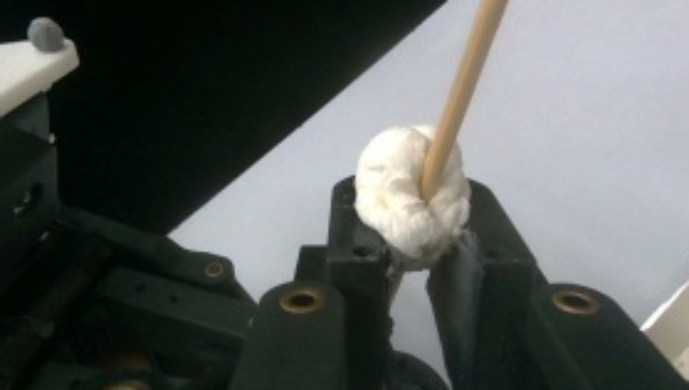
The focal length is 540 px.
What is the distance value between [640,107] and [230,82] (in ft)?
2.244

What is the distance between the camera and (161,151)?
2.751 feet

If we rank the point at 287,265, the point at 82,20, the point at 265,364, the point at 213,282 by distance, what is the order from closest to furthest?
the point at 265,364 < the point at 213,282 < the point at 287,265 < the point at 82,20

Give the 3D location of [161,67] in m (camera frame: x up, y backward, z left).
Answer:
(0.190, -0.804, 0.273)

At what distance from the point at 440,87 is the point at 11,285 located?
11.92 inches

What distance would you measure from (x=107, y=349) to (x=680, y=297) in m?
0.180

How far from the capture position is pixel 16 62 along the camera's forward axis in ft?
0.357

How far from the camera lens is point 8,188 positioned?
10.9 cm

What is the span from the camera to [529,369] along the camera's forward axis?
7.4 cm

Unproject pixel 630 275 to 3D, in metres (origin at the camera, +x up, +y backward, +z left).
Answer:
(-0.032, -0.213, -0.115)

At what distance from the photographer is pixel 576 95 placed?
0.298 m

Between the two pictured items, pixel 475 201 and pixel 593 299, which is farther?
pixel 475 201

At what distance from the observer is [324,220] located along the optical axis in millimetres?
338

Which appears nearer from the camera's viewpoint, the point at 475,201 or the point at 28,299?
the point at 475,201

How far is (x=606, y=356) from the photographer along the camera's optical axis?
0.059m

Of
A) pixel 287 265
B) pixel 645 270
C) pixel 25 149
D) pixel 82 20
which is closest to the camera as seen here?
pixel 25 149

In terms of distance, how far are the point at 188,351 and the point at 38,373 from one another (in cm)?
3.3

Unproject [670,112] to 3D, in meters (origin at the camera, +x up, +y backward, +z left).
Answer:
(0.040, -0.257, -0.159)

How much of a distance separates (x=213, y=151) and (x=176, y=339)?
0.765 metres

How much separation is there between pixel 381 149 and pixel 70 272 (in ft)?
0.288

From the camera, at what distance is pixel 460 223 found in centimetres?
9.0

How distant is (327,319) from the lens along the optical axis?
6.8 centimetres

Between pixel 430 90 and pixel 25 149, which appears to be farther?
pixel 430 90
